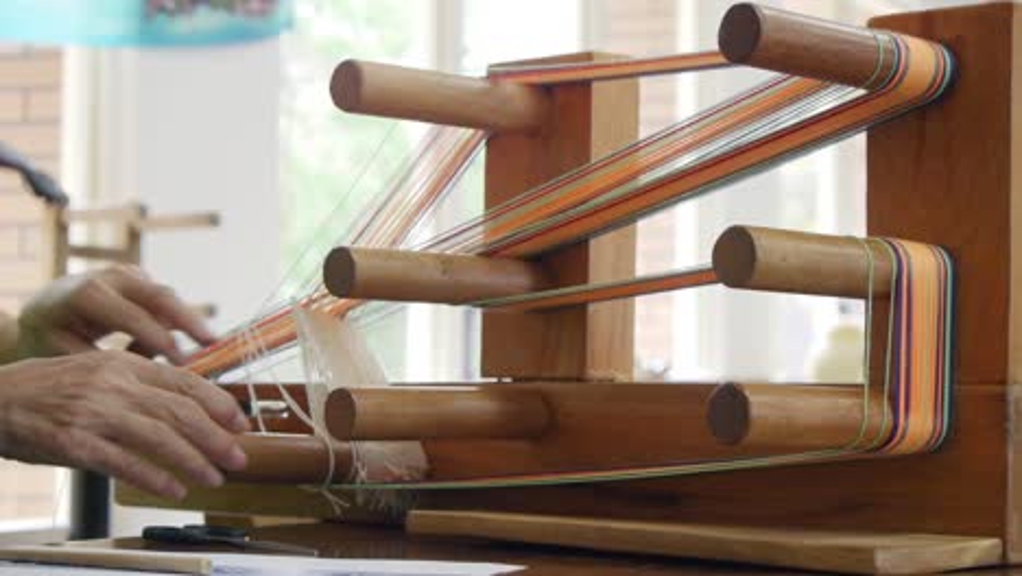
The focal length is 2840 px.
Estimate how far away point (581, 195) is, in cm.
172.2
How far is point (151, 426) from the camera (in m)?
1.61
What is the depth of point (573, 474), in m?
1.72
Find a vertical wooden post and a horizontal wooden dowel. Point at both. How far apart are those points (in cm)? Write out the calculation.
Vertical wooden post: pixel (577, 262), depth ≈ 178.1 cm
Horizontal wooden dowel: pixel (426, 276), depth ≈ 171.0 cm
Difference across the image ≈ 9.3 cm
Depth difference = 178.1 − 171.0 = 7.1 cm
Distance = √(difference across the image² + depth difference²) = √(9.3² + 7.1²) = 11.7 cm
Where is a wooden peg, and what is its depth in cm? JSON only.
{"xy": [435, 413], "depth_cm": 168.3}
